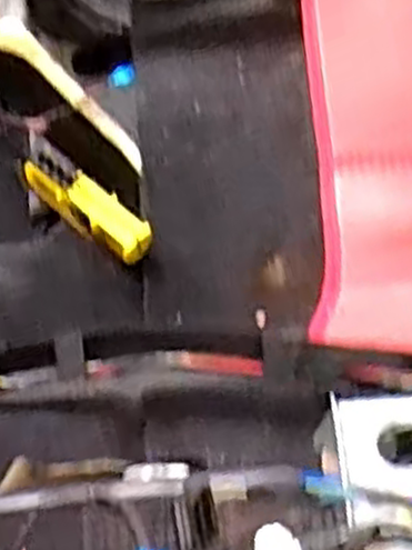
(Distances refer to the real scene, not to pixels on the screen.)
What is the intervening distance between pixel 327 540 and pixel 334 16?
377 millimetres

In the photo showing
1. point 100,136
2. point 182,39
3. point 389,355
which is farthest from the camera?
point 182,39

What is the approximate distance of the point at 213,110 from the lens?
0.598 metres

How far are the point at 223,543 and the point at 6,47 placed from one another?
13.48 inches

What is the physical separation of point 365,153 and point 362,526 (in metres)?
0.287

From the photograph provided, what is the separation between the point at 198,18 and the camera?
2.045ft

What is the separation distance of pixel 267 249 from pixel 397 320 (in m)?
0.131

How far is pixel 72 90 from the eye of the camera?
54.9 centimetres

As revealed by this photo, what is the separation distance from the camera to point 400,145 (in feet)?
1.760

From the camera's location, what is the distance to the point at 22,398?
460mm

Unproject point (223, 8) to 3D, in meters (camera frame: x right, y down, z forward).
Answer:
(0.013, -0.194, 0.624)

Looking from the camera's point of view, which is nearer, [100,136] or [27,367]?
[27,367]

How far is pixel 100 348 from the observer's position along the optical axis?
1.419 feet

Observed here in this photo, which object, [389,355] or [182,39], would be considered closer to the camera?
[389,355]

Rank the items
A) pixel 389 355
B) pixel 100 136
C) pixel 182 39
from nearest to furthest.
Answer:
pixel 389 355, pixel 100 136, pixel 182 39

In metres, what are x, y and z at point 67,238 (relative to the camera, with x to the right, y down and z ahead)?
(-0.096, -0.025, 0.589)

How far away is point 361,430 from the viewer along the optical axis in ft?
1.104

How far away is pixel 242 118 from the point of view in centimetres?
59.6

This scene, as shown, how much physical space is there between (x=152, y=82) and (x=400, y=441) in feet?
1.159

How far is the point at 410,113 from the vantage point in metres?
0.546

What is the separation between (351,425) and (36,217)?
0.329 m

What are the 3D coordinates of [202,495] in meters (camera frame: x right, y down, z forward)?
(-0.001, 0.081, 0.313)
